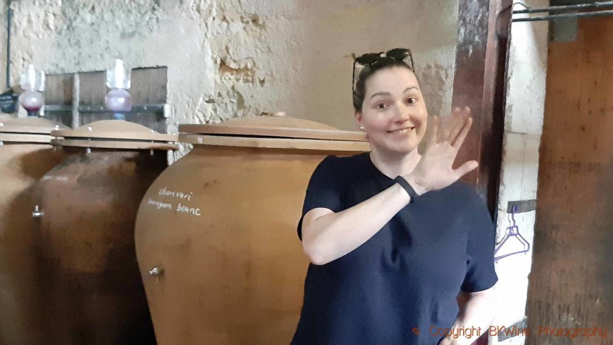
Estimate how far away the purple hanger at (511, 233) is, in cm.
147.9
